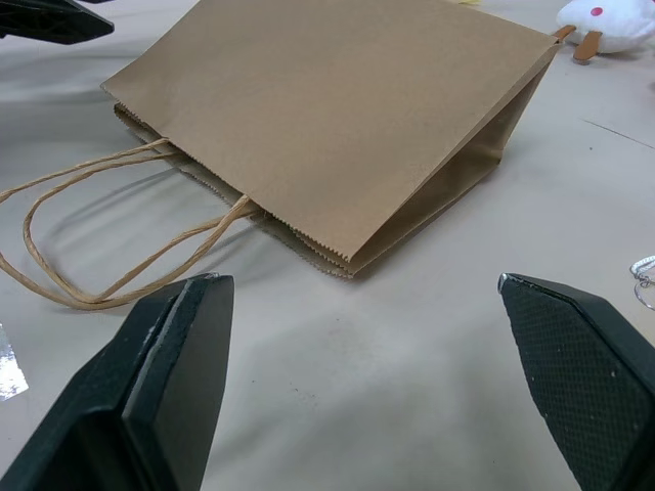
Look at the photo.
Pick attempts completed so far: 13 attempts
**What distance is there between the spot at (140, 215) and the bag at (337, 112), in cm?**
~10.3 centimeters

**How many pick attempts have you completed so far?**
13 attempts

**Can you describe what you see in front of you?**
A brown paper bag with twisted paper handles lies flat on a pale grey-white surface, beyond my two dark gripper fingers. A white plush-looking item with a pink spot sits near the top right corner, and a bit of shiny silver material shows at the left edge. Part of a curly, silvery object is visible at the right edge, and something black pokes in at the top left.

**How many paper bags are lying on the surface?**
There is one paper bag.

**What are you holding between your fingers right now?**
Nothing, the gripper is empty.

